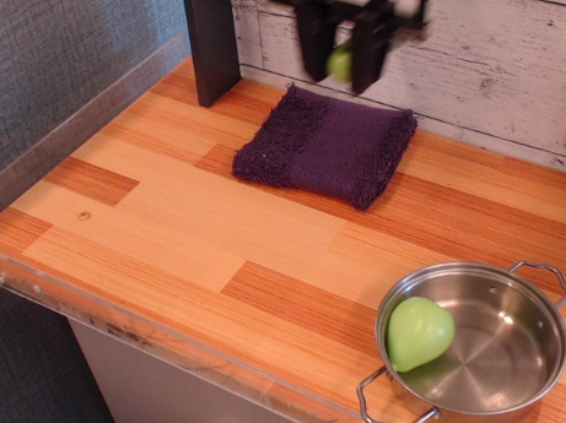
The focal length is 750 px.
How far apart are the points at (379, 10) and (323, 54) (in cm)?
5.5
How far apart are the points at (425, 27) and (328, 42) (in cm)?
6.8
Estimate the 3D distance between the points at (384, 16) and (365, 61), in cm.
2.7
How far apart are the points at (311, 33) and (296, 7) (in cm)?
1.6
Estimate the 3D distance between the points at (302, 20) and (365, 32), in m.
0.041
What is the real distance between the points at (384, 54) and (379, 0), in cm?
3.9
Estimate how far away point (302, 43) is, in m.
0.438
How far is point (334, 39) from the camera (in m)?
0.456
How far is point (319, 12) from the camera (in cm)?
42.5
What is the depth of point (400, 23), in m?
0.409
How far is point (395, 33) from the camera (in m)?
0.414
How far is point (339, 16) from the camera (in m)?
0.426
